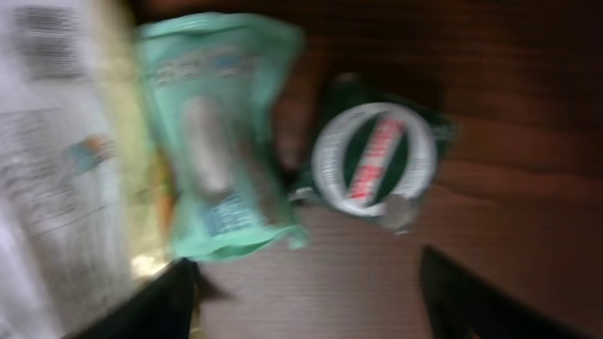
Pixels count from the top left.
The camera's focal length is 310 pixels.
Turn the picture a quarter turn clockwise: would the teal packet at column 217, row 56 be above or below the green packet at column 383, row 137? Above
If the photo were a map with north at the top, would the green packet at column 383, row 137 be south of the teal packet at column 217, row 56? Yes
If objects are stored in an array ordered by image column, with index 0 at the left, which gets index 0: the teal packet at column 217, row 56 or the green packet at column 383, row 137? The teal packet
